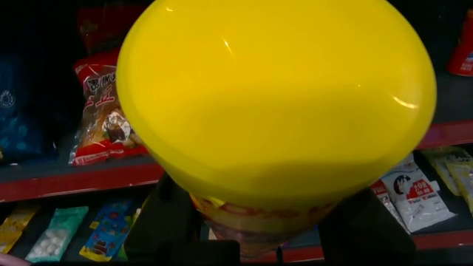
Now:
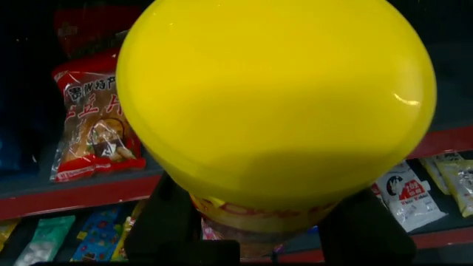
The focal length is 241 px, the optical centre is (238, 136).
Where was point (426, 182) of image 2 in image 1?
[435, 182]
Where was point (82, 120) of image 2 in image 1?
[99, 109]
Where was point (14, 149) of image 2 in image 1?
[37, 136]
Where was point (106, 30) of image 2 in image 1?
[124, 27]
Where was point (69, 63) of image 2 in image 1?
[88, 58]
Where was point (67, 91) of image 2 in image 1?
[86, 82]
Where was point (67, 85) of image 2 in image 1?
[87, 77]
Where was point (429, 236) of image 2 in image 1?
[437, 236]
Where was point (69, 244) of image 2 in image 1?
[82, 233]
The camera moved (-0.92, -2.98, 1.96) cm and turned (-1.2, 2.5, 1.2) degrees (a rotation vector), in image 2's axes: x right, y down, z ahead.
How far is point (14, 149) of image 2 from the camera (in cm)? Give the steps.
In image 1: (37, 136)
Lens distortion: small
Without the rotation = (37, 136) rotated by (1.2, -2.5, -1.2) degrees = (18, 135)
Shift in y = 135 − 149 = -14 px
Pixels from centre = 135 − 136 = -1 px
Depth = (focal length × move down − pixels from centre × move ahead) ÷ shift = (241 × (-2.98) − (-1) × 1.96) ÷ (-14) = (-718.18 − (-1.96)) ÷ (-14) = -716.22 ÷ (-14) = 51.2 cm
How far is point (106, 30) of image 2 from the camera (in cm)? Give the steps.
In image 1: (124, 27)
Lens distortion: small
Without the rotation = (124, 27) rotated by (1.2, -2.5, -1.2) degrees = (107, 21)
Shift in y = 21 − 30 = -9 px, too small to triangulate
Depth ≈ 53.8 cm
